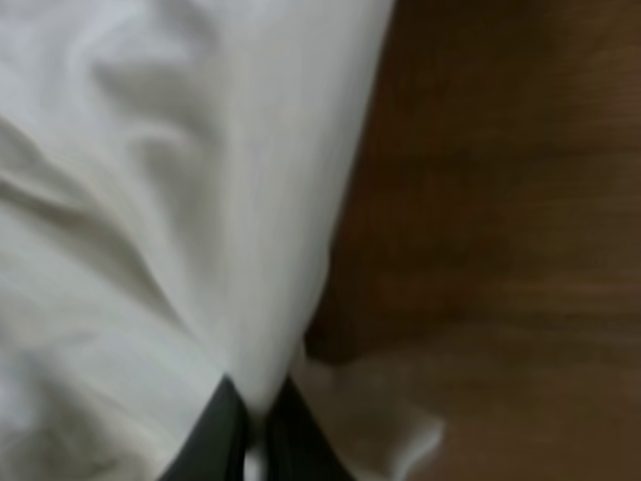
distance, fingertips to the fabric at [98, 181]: 16.5 centimeters
